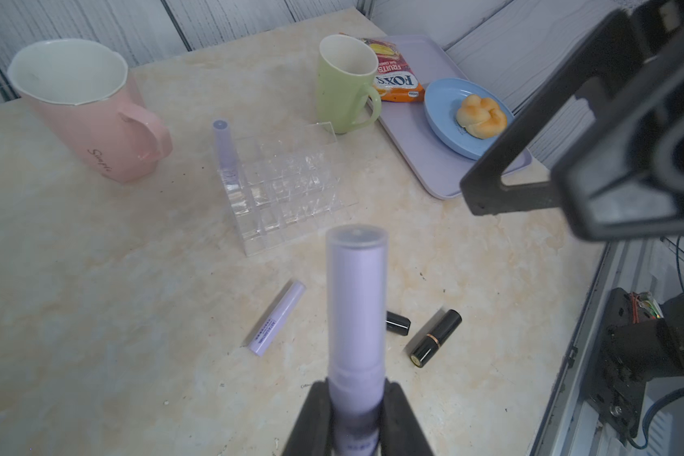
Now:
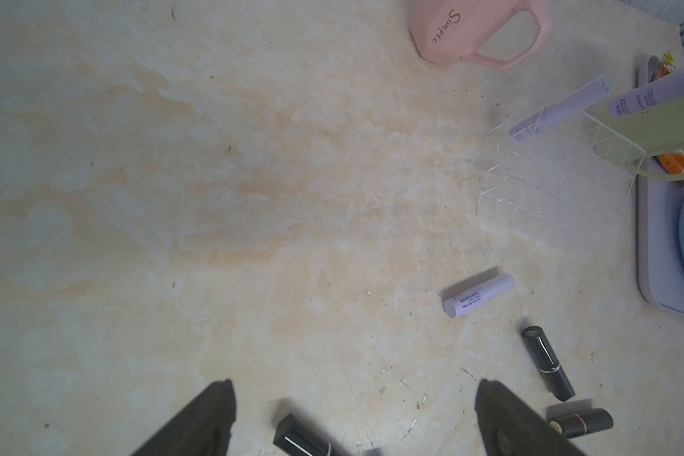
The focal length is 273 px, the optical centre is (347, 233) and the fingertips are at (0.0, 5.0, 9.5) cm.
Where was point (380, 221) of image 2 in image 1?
[148, 335]
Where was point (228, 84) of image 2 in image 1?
out of view
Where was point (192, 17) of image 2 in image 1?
out of view
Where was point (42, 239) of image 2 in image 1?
out of view
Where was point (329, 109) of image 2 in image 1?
[43, 287]
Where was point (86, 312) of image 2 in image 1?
out of view
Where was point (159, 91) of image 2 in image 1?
out of view
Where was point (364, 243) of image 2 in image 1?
[140, 366]
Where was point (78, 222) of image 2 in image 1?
out of view
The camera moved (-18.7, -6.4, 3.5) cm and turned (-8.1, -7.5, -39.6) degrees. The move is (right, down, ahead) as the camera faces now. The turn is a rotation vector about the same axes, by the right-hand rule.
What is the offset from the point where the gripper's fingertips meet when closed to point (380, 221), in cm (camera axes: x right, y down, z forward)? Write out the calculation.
Same point in image 1: (148, 335)
Lens distortion: small
Corrected for the turn = (148, 335) rotated by (8.1, 7.5, 39.6) degrees = (192, 166)
Parallax in x = 192 - 380 = -188 px
Pixels from centre = 192 - 347 = -155 px
Depth = (focal length * move right - pixels from centre * move ahead) / parallax = (273 * (-18.7) - (-155) * 3.5) / (-188) = (-5105.1 - (-542.5)) / (-188) = -4562.6 / (-188) = 24.3 cm
Right of the camera = (x - centre x) * depth / focal length = (380 - 347) * 24.3 / 273 = 2.9 cm
Down from the camera = (y - centre y) * depth / focal length = (221 - 233) * 24.3 / 273 = -1.1 cm
Offset = (right, down, depth) - fingertips = (2.9, -1.1, 24.3) - (0.0, 5.0, 9.5) = (2.9, -6.1, 14.8) cm
Between the fingers? no
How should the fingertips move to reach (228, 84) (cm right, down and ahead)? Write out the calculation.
Same point in image 1: out of view, so can't triangulate
Depth ~ 21.7 cm
Right of the camera ~ -9.5 cm
Down from the camera ~ -11.2 cm
Offset = (right, down, depth) - fingertips = (-9.5, -11.2, 21.7) - (0.0, 5.0, 9.5) = (-9.5, -16.2, 12.2) cm
Between the fingers? no
